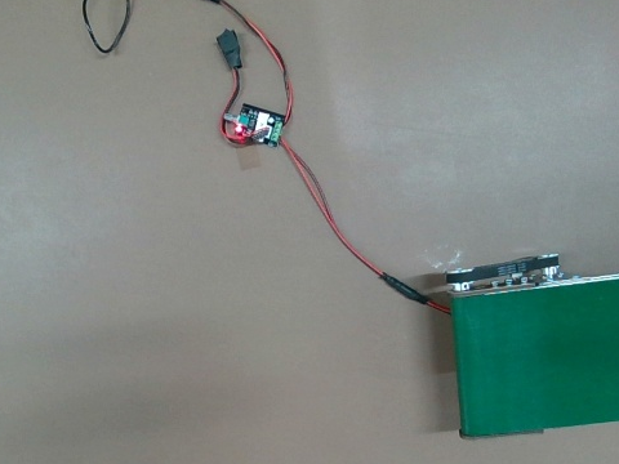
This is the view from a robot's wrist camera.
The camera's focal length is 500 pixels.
Physically, the small circuit board seen at column 261, row 125 is about 2.2 in in length.
The physical width of the small circuit board seen at column 261, row 125 comes out to 1.3 in.
